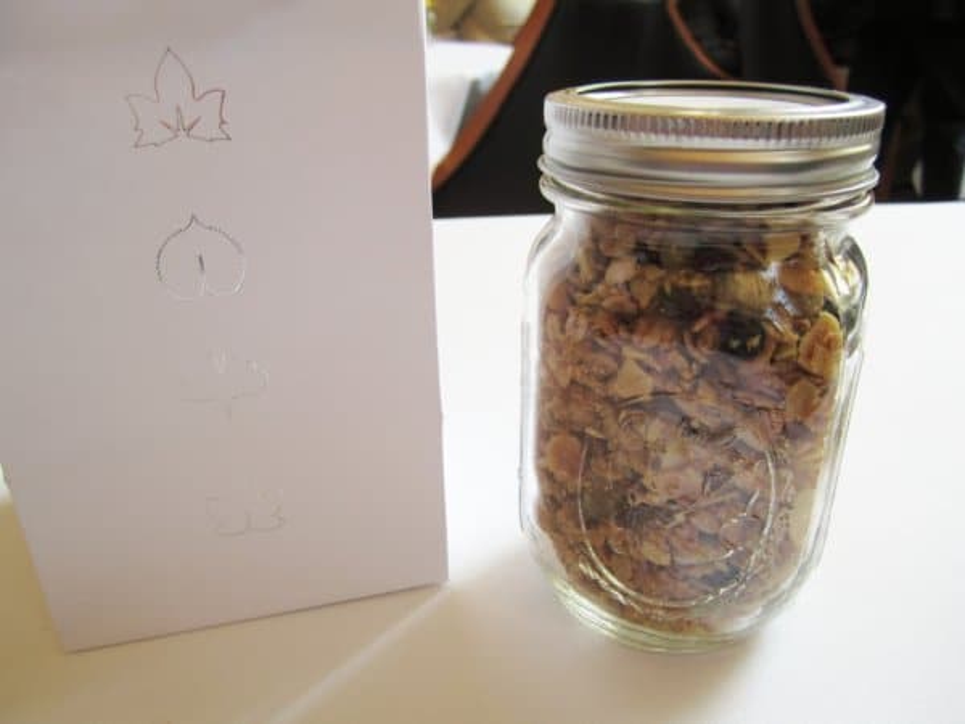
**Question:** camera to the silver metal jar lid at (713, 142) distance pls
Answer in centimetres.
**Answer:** approx. 26.1cm

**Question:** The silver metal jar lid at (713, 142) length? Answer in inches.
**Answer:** approx. 2.8in

